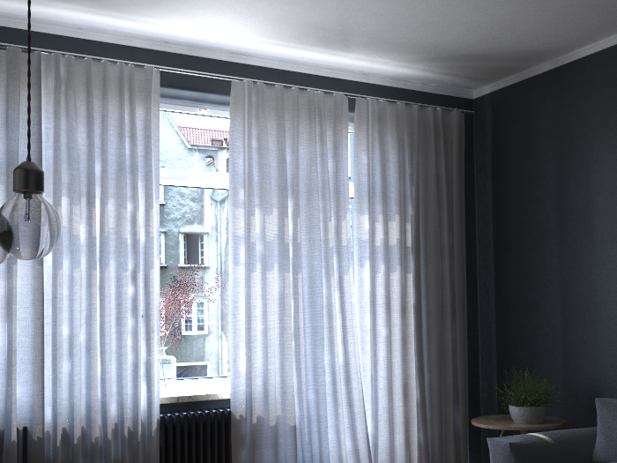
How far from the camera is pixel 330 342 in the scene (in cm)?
501

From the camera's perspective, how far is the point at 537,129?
539 centimetres

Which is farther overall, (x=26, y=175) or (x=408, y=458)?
(x=408, y=458)

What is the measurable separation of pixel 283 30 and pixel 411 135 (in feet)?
4.20

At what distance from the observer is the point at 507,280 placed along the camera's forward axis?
5595mm

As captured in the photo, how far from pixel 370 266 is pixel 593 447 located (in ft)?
5.93

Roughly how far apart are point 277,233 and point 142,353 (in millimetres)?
1118

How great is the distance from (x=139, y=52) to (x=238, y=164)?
2.92 feet

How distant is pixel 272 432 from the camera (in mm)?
4771

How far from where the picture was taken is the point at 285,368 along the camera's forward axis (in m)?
4.86

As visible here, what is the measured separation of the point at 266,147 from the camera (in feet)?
16.2

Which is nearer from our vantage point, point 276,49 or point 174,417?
point 174,417

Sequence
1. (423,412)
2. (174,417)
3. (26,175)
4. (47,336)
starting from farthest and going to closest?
(423,412), (174,417), (47,336), (26,175)

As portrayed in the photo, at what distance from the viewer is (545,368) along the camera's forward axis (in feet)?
17.1

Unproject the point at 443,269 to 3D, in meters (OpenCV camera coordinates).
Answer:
(0.96, 0.27, 5.51)

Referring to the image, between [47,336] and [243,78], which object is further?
[243,78]

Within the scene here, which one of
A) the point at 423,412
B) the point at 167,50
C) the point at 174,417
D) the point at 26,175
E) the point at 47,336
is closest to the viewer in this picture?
the point at 26,175

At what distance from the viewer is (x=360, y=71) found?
18.1 ft

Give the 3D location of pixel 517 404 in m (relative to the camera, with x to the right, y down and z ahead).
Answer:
(1.32, 1.09, 4.81)

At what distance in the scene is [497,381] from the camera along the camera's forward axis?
18.5ft

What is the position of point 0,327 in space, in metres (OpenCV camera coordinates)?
(-1.63, 0.51, 4.24)

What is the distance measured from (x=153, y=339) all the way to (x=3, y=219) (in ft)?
10.5

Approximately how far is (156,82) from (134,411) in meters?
1.91
